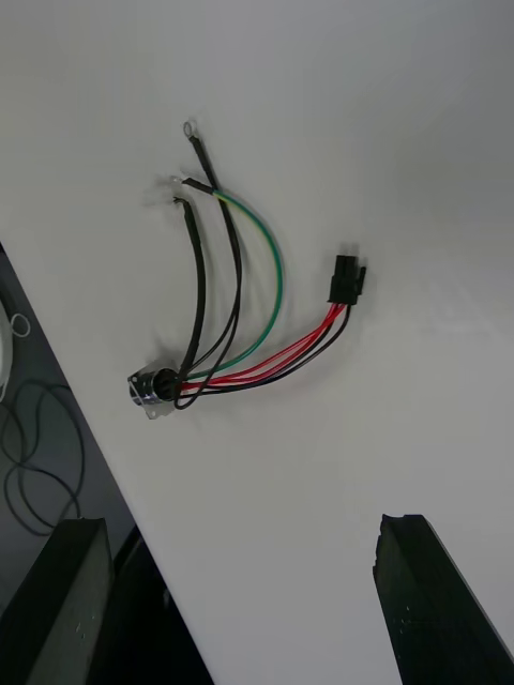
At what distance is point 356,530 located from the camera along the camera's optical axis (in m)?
0.245

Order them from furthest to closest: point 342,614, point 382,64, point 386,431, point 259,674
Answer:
point 259,674, point 342,614, point 386,431, point 382,64

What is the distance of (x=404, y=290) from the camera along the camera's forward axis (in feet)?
0.664

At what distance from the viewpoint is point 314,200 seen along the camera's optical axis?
211 millimetres

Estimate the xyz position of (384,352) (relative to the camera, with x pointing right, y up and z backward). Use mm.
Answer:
(67, -6, -213)

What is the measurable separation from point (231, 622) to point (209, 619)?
21 mm

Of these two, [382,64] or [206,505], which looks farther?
[206,505]

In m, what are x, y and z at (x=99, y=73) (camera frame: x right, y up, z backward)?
(-0.092, 0.160, -0.248)

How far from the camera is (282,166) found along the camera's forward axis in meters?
0.214

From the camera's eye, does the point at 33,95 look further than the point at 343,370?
Yes

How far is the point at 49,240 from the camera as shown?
0.299 m

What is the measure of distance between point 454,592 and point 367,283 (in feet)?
0.482

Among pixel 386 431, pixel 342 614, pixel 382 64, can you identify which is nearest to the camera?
pixel 382 64

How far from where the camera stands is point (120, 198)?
26.3 cm

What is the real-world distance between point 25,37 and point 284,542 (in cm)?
36.4

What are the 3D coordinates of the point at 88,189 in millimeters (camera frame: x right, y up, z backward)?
(-107, 99, -272)

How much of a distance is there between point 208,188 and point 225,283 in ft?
0.173

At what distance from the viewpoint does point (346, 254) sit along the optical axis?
0.690 feet

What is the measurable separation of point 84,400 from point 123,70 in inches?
8.90

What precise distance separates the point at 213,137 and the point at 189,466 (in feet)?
0.684

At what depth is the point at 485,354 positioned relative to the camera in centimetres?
19.3

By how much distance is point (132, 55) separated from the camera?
0.772 feet

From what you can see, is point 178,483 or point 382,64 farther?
point 178,483
